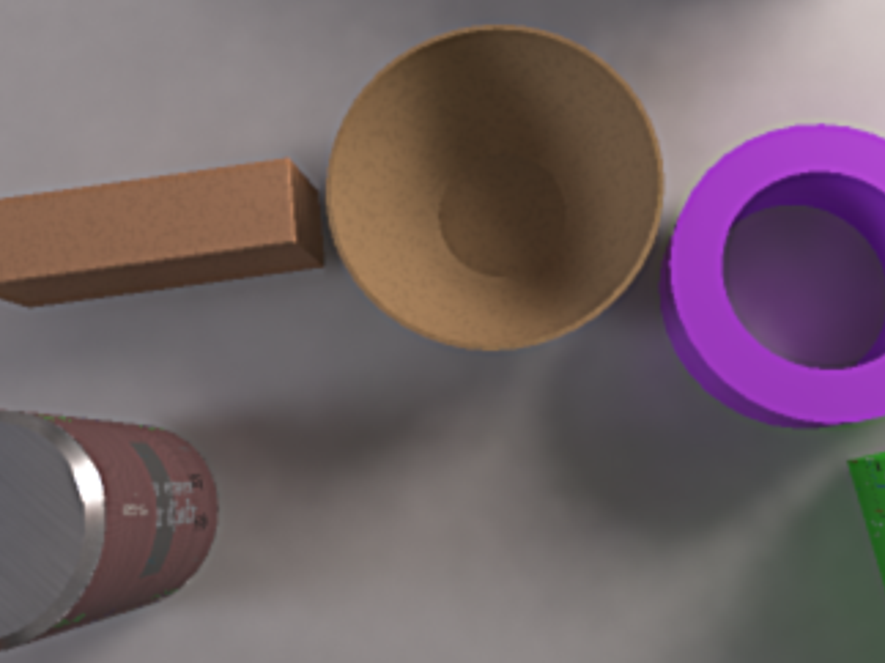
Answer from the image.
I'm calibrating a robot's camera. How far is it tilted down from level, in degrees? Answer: 79 degrees
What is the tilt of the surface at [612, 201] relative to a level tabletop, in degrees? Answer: 48 degrees
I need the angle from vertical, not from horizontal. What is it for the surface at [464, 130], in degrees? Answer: 48 degrees
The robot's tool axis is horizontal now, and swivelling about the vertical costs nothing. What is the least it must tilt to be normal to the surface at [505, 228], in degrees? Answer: 90 degrees
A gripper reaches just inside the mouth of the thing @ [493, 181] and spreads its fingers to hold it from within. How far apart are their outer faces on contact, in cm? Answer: 13 cm
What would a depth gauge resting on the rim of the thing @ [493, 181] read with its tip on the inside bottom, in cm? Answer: 5 cm
